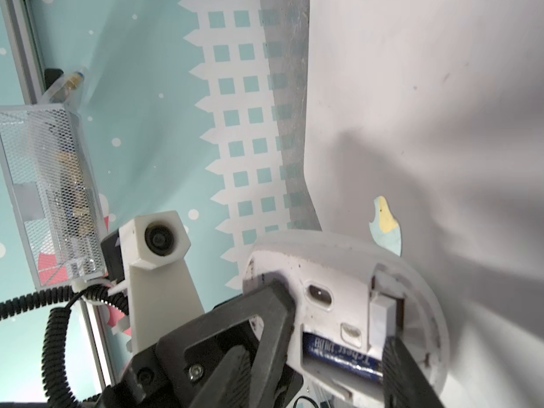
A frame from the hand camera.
Input: Along the gripper's pointing direction, would the mouse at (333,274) lie beyond a 0.5 inches advance? Answer yes or no.
Output: Yes
Input: Horizontal alignment with the receiver requires moving which way, left or right?
Output: Right
Input: How far off is the receiver from whoever took this picture? Round it.
Output: 4 inches
Input: Does the robot need to move its hand up or down, as its camera sees things, to point at the mouse?
Output: Up
